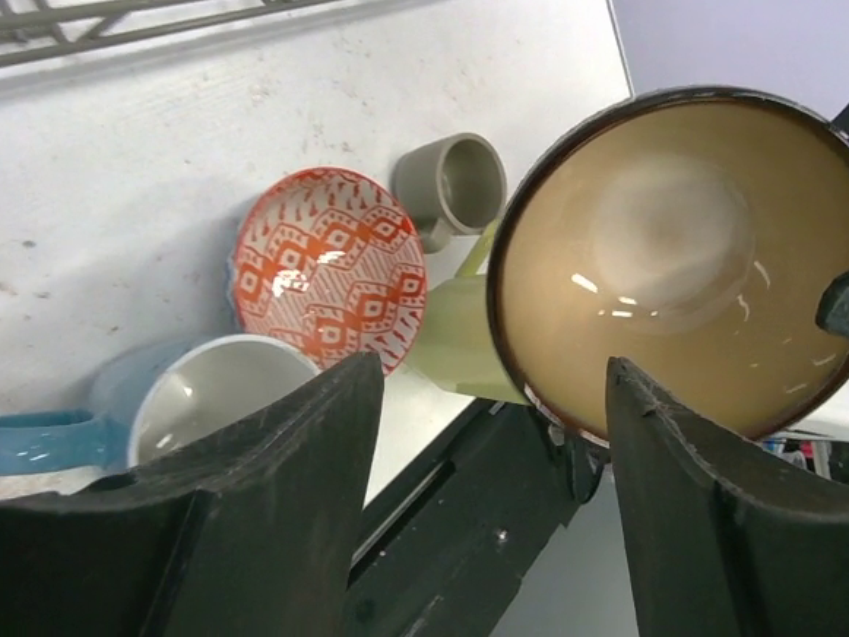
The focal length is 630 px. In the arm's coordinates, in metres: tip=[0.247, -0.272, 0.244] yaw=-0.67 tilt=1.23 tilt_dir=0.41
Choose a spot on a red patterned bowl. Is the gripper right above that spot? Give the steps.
Red patterned bowl: at (325, 265)
Going straight down, the gripper lands at: (145, 358)
Gap right in the picture: about 0.107 m
Gap up in the picture: about 0.054 m
Picture right, in the arm's axes = (cos(yaw), sin(yaw)) = (cos(-0.67), sin(-0.67)) = (0.784, -0.621)
Picture up, in the arm's axes = (-sin(yaw), cos(yaw)) = (0.621, 0.784)
Move = gap right * picture right + gap up * picture up = 0.107 * (0.784, -0.621) + 0.054 * (0.621, 0.784) = (0.117, -0.024) m
Target = tip + move = (0.247, -0.272) + (0.117, -0.024) = (0.364, -0.296) m
Distance to move = sqrt(0.117^2 + (-0.024)^2) = 0.119 m
Lined up (within 0.02 m)? 0.119 >= 0.02, so no
